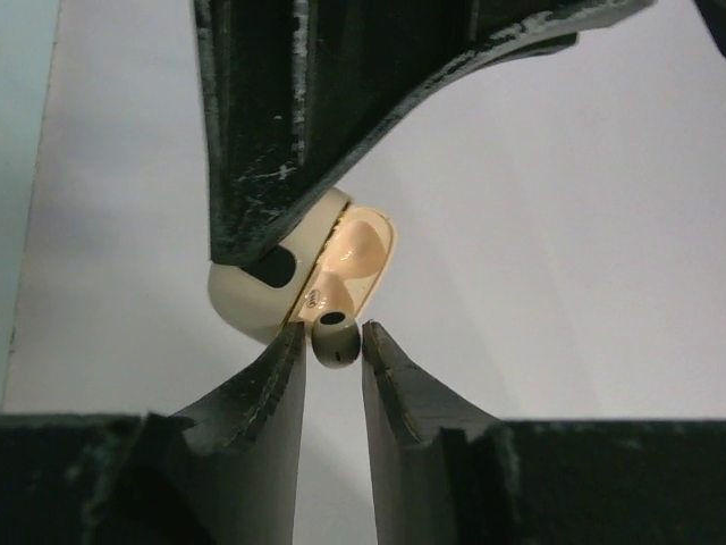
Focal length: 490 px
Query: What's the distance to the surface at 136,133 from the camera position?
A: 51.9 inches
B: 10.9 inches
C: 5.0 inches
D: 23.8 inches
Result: D
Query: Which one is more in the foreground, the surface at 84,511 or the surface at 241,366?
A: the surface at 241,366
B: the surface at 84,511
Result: B
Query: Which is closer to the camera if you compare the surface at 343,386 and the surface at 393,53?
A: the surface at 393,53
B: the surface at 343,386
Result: A
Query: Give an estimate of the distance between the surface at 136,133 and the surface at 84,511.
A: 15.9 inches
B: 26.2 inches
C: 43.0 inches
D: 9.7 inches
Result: B
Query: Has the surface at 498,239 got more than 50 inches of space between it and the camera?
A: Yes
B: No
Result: B
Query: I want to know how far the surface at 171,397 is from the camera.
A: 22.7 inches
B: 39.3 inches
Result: A
